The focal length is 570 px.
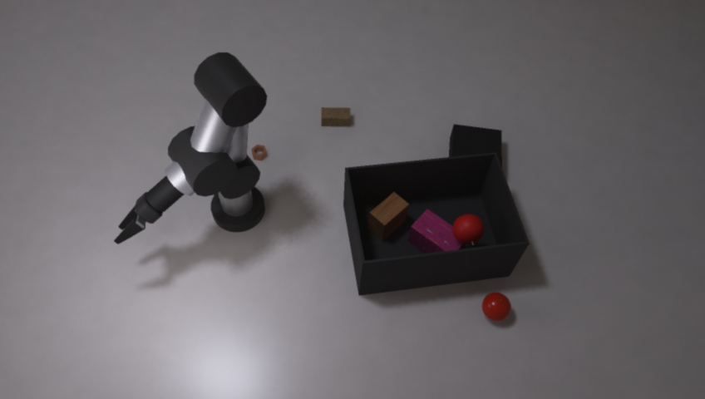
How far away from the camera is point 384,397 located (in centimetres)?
125.0

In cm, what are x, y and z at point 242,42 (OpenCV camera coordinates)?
(-35.6, -50.7, 184.8)

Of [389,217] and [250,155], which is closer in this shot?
[389,217]

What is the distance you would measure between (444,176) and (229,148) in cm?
55.3

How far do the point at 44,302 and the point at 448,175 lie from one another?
1.022m

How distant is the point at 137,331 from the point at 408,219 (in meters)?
0.713

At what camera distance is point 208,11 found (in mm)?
1926

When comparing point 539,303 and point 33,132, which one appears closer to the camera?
point 539,303

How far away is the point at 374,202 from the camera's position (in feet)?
4.980

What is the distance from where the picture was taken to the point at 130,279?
138.0 centimetres

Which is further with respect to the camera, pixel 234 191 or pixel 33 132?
pixel 33 132

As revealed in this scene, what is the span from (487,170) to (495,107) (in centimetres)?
34.2

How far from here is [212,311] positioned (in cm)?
134.4

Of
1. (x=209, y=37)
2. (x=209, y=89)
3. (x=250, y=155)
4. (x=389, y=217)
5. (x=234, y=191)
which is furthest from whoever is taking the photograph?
(x=209, y=37)

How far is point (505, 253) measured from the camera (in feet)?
4.279

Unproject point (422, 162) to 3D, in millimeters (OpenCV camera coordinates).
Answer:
(172, -90, 1399)

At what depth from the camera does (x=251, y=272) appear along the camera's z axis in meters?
1.403

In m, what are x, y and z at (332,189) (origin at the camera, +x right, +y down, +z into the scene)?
(-0.055, -0.026, 1.546)

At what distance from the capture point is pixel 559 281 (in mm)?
1421

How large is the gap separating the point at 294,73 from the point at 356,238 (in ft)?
2.309

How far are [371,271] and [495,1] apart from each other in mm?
1221

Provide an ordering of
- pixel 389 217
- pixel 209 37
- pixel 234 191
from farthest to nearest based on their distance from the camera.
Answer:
pixel 209 37 → pixel 389 217 → pixel 234 191

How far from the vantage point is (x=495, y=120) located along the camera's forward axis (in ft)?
5.593
